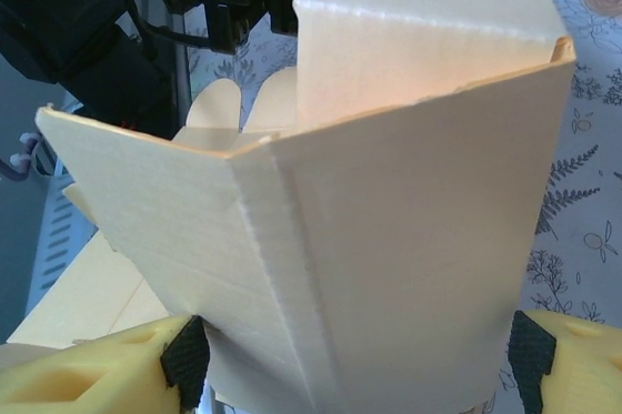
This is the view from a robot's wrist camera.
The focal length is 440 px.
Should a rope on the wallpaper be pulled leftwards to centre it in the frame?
Yes.
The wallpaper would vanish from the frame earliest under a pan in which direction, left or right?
Left.
